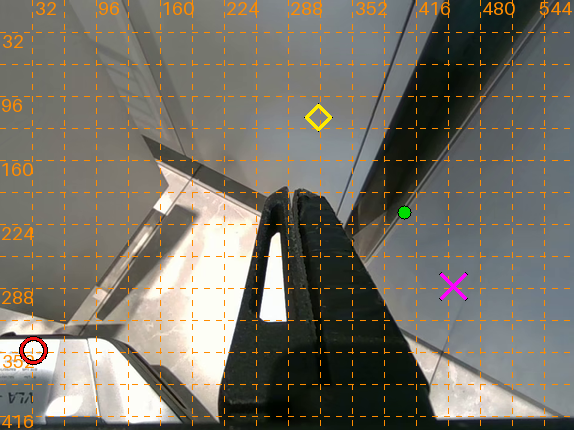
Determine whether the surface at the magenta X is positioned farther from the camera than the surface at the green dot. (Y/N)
Y

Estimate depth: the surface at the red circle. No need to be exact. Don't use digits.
forty-six centimetres

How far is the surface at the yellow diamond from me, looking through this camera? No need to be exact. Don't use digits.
forty-three centimetres

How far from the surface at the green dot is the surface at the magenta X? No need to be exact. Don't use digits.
fifteen centimetres

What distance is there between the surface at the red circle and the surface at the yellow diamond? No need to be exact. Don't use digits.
forty-four centimetres

